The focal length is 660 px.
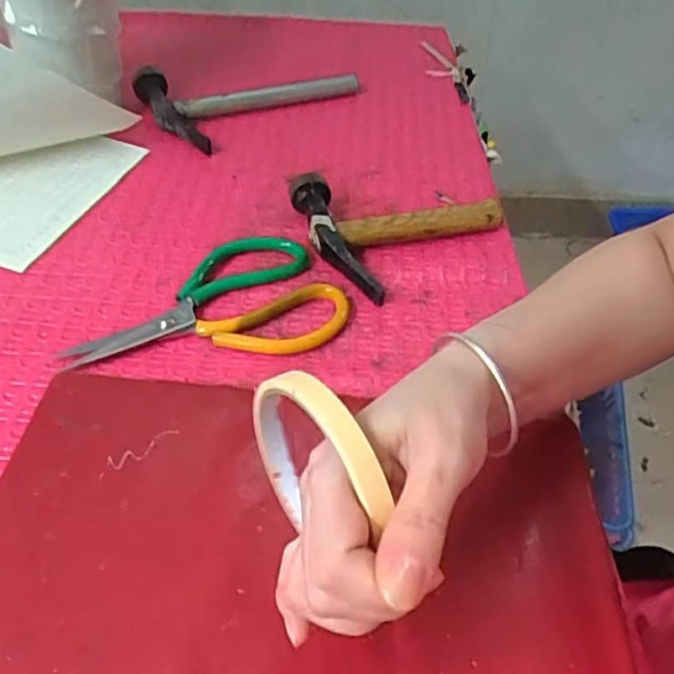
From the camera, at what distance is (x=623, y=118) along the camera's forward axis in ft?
4.90

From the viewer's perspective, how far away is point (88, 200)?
1.840 feet

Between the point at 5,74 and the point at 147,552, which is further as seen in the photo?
the point at 5,74

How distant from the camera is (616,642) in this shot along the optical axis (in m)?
0.29

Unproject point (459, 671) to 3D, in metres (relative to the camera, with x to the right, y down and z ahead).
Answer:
(0.052, 0.143, 0.282)

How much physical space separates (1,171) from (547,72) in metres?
1.18

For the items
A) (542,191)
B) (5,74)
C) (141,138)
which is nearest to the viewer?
(5,74)

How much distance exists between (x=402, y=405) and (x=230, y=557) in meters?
0.13

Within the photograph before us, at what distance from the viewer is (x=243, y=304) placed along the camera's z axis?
47.0 centimetres

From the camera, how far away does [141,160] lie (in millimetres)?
600

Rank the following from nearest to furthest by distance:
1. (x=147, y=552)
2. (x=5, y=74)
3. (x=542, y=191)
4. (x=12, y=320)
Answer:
(x=147, y=552)
(x=12, y=320)
(x=5, y=74)
(x=542, y=191)

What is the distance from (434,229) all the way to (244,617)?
329mm

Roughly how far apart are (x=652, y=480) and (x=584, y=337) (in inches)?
45.48

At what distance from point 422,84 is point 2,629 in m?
0.64

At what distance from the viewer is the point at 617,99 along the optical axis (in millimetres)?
1470

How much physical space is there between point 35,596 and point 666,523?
4.146 feet

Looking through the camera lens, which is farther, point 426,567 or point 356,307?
point 356,307

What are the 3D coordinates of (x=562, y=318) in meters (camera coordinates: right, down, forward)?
(0.107, -0.009, 0.313)

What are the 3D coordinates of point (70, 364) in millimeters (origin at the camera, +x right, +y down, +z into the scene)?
(-169, 17, 415)

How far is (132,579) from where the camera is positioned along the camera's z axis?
30.2cm

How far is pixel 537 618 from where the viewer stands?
0.979 ft

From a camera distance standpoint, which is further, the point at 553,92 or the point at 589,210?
the point at 589,210

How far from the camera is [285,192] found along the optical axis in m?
0.57
